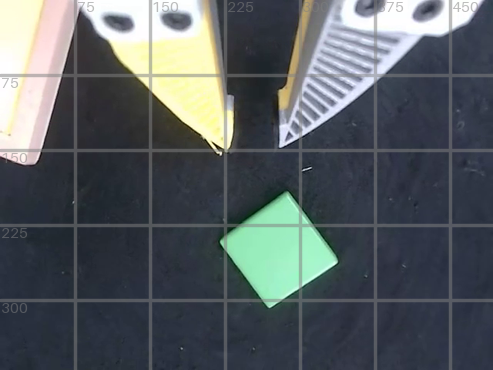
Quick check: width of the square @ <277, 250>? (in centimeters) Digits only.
3.5
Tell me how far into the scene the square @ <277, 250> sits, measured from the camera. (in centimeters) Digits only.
14.2
